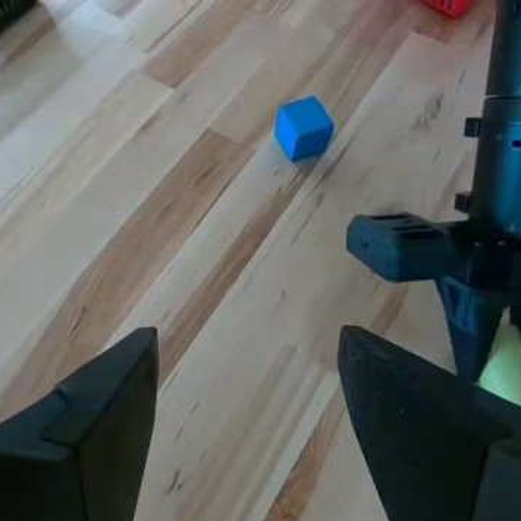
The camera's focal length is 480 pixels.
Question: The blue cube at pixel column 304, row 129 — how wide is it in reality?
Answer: Looks like 4.1 cm.

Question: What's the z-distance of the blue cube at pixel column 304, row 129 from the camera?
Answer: I'd say 33.4 cm.

